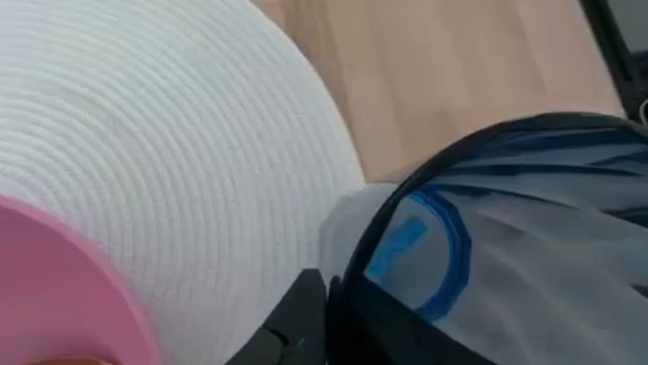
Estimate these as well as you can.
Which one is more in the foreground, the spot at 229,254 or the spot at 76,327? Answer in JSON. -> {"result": "spot at 76,327"}
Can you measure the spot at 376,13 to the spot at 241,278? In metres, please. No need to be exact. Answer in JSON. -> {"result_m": 0.17}
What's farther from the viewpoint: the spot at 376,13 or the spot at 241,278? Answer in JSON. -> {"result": "spot at 376,13"}
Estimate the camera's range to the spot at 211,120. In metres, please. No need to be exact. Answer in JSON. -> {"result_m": 0.22}
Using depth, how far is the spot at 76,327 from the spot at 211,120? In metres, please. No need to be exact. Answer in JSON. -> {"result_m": 0.11}
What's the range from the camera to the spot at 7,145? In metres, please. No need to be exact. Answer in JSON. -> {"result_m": 0.20}
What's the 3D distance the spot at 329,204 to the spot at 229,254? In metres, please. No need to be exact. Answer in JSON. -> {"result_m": 0.05}
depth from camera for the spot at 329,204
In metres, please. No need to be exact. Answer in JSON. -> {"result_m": 0.22}
